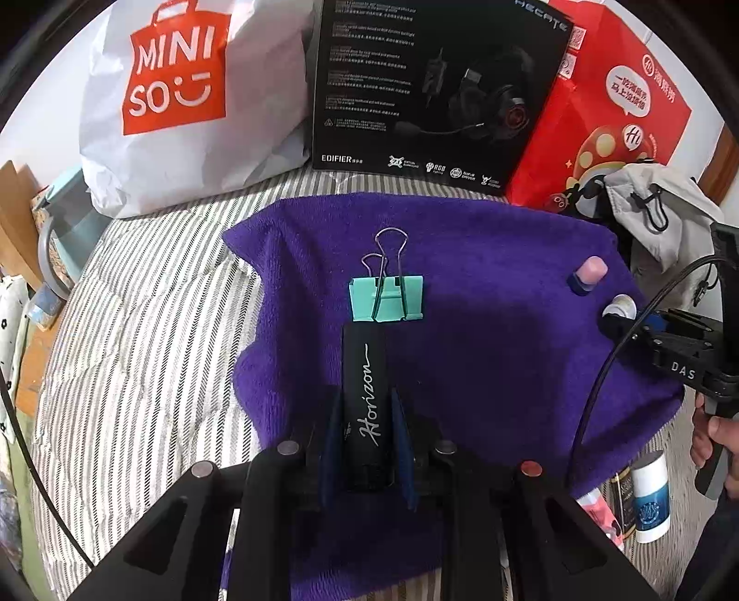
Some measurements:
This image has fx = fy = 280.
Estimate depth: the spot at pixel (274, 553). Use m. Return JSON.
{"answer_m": 0.042}
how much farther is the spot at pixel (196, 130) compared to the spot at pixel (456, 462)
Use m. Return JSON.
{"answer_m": 0.066}
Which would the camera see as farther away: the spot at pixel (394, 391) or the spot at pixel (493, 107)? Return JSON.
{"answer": "spot at pixel (493, 107)"}
